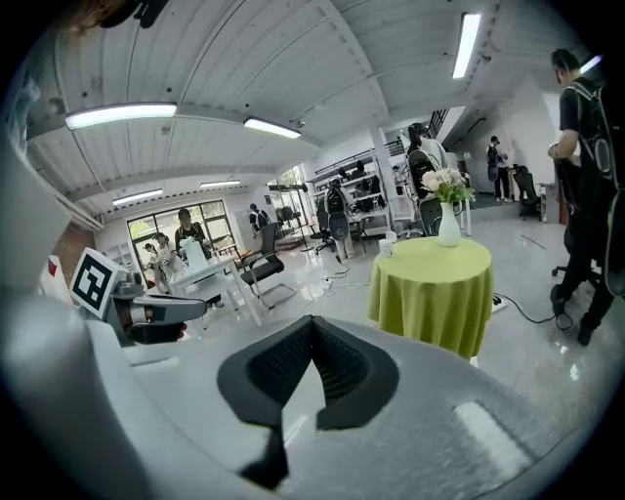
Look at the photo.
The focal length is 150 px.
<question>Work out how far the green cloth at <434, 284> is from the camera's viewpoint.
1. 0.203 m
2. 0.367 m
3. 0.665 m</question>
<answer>2</answer>
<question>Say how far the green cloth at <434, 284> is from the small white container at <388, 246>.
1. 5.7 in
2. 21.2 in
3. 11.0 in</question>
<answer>3</answer>
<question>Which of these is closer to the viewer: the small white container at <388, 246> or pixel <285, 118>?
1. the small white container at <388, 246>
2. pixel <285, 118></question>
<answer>1</answer>
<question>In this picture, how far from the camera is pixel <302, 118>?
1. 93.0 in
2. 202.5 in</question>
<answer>1</answer>
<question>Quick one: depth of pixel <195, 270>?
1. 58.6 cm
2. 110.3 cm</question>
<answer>2</answer>
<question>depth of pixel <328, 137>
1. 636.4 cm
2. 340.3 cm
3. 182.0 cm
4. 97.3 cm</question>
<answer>2</answer>
